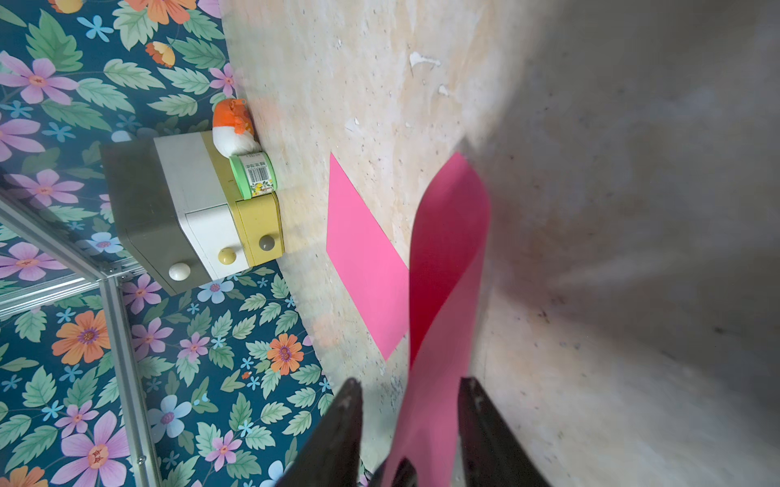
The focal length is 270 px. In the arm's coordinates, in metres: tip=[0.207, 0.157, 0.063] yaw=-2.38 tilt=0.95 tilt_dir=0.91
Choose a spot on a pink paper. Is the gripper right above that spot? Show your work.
Pink paper: at (369, 266)
Going straight down, the gripper lands at: (508, 314)
Error right in the picture ~ -0.127 m
Error up in the picture ~ -0.057 m (measured in the arm's xy plane; from this camera angle, the point appears above the landing spot)
Picture right, in the arm's axes = (cos(yaw), sin(yaw)) = (cos(-2.38), sin(-2.38)) = (-0.724, -0.690)
Picture up, in the arm's axes = (-sin(yaw), cos(yaw)) = (0.690, -0.724)
Move = error right * picture right + error up * picture up = -0.127 * (-0.724, -0.690) + (-0.057) * (0.690, -0.724) = (0.053, 0.129) m
New position = tip + move = (0.207, 0.157) + (0.053, 0.129) = (0.260, 0.286) m
Distance to move = sqrt(0.053**2 + 0.129**2) = 0.139 m
Lined up (within 0.02 m)? 0.139 >= 0.02, so no
